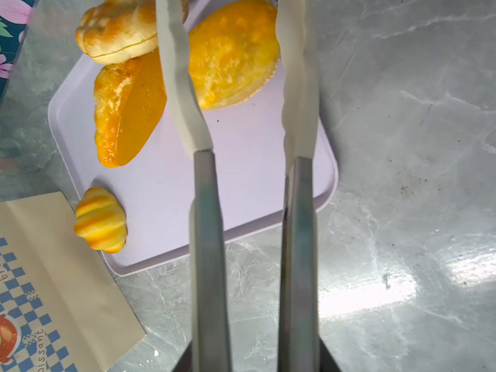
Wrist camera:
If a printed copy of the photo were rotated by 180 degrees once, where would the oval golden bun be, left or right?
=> Right
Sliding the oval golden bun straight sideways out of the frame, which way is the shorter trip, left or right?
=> Left
